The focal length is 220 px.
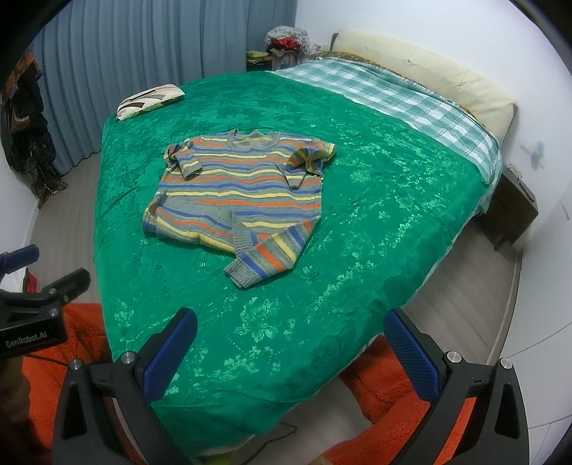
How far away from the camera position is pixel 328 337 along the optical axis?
29.7cm

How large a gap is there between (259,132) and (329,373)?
0.630 meters

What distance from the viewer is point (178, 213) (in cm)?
40.5

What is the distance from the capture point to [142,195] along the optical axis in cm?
44.5

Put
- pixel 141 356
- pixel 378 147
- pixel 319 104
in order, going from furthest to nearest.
pixel 319 104 > pixel 378 147 > pixel 141 356

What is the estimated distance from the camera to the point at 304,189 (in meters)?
0.474

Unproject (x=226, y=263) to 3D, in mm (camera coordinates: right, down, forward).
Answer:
(-103, 30, 354)

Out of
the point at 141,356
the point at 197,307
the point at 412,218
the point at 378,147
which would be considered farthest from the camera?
the point at 378,147

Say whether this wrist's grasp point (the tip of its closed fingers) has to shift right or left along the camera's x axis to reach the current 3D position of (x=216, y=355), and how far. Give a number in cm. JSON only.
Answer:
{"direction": "left", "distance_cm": 9.8}

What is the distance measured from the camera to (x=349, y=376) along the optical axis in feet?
1.411

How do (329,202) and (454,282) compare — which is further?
(454,282)

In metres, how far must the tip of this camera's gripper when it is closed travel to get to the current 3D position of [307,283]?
0.216

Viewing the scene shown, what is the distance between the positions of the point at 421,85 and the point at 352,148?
115.0 cm

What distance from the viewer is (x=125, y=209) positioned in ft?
1.350

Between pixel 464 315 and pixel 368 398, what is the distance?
3.045ft

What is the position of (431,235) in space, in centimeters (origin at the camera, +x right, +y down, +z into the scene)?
(32.0, -2.1, 41.6)

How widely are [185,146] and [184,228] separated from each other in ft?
1.032

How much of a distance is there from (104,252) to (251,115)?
678mm

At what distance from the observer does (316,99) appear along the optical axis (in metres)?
0.932

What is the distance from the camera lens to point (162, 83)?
1.435m

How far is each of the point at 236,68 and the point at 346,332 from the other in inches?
99.59

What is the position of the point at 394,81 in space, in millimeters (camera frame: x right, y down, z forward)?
(744, -1149, 1094)

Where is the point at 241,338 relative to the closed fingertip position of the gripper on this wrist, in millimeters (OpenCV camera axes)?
(-66, 93, 152)

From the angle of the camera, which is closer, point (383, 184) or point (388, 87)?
point (383, 184)

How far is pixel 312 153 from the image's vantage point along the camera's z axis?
0.497 metres

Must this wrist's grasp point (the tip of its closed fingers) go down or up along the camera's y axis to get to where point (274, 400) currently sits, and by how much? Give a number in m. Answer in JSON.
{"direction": "down", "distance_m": 0.168}

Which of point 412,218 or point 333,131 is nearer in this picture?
point 412,218
